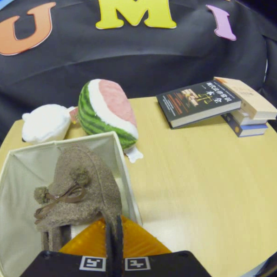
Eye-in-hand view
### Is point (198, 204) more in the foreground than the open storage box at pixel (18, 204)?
nope

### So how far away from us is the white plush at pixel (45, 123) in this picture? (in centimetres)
35.7

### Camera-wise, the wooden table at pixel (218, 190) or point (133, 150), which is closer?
wooden table at pixel (218, 190)

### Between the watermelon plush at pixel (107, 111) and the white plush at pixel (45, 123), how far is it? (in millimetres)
185

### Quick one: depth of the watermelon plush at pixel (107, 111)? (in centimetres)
33.8

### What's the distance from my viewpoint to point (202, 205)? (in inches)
10.8

